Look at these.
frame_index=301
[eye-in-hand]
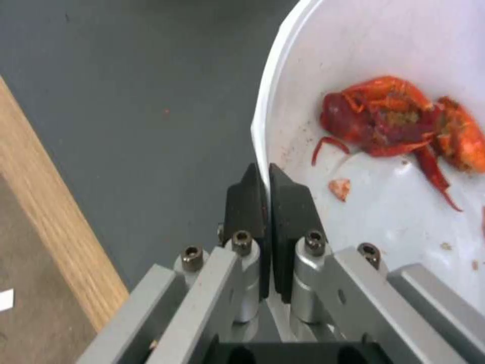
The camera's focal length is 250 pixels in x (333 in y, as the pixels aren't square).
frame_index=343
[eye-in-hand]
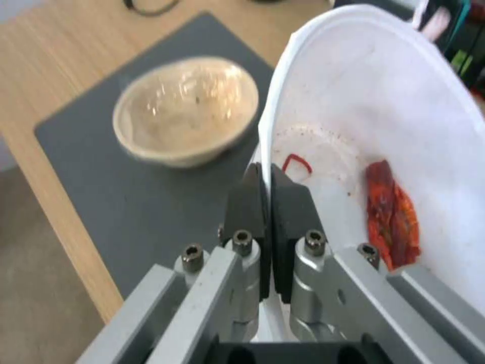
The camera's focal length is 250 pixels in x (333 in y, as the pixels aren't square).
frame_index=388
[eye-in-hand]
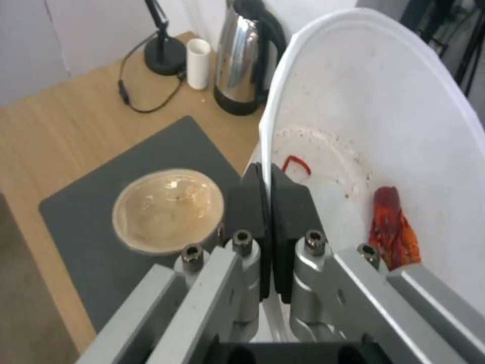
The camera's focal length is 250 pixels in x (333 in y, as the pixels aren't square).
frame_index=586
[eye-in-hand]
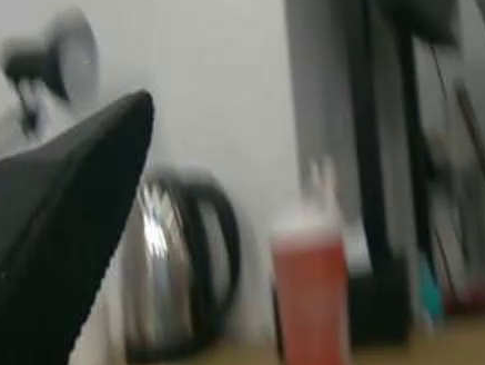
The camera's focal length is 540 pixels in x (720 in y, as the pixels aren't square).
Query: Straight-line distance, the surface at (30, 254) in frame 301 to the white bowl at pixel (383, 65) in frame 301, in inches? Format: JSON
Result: {"result_in": 11.3}
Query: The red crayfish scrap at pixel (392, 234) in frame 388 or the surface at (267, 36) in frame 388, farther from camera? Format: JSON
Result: {"result": "surface at (267, 36) in frame 388"}
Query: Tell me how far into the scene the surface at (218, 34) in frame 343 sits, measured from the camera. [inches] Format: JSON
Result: {"result_in": 20.8}
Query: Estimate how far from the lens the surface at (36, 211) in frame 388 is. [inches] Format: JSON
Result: {"result_in": 19.9}
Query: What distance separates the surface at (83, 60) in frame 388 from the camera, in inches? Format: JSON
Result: {"result_in": 42.8}
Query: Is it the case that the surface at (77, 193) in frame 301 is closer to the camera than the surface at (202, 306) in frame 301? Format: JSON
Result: {"result": false}
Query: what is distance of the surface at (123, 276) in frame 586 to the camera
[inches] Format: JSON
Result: {"result_in": 37.1}
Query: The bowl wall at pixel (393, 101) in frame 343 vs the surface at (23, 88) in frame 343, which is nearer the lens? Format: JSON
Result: {"result": "bowl wall at pixel (393, 101) in frame 343"}
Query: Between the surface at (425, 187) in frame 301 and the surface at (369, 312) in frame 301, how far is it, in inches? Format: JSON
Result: {"result_in": 7.5}
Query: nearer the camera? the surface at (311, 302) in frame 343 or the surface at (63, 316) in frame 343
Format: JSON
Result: {"result": "surface at (311, 302) in frame 343"}
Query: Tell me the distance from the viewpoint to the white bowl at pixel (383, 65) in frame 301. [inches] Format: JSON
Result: {"result_in": 7.6}
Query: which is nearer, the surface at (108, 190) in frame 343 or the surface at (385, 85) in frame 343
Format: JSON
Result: {"result": "surface at (385, 85) in frame 343"}
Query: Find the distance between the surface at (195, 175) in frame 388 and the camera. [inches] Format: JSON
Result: {"result_in": 21.3}
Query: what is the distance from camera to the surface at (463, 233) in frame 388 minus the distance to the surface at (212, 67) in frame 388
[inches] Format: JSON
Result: {"result_in": -25.1}
